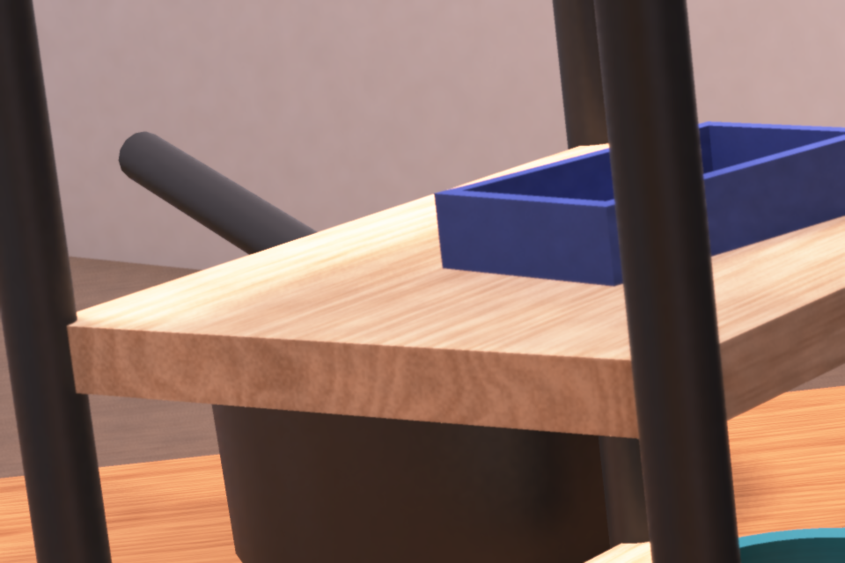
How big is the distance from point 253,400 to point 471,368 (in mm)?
69

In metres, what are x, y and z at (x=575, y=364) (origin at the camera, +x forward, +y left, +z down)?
(0.635, -0.033, 0.018)

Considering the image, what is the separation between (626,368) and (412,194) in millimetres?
3856

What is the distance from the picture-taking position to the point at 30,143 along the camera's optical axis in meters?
0.721

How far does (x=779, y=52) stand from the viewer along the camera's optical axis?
3.877 meters

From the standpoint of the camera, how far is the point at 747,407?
641 millimetres

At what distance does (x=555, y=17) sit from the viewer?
3.009ft

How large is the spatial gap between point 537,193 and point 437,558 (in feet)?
0.808

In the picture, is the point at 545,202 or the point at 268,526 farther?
the point at 268,526

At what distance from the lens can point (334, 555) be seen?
3.244 ft

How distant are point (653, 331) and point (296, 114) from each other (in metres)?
4.050

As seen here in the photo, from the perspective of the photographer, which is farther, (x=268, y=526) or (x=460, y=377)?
(x=268, y=526)

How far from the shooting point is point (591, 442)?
3.232 feet

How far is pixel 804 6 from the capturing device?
12.558 feet

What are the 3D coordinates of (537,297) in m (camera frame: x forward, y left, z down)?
(0.700, -0.028, 0.004)

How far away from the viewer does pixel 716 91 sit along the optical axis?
3.974 m

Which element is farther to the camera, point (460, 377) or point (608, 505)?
point (608, 505)
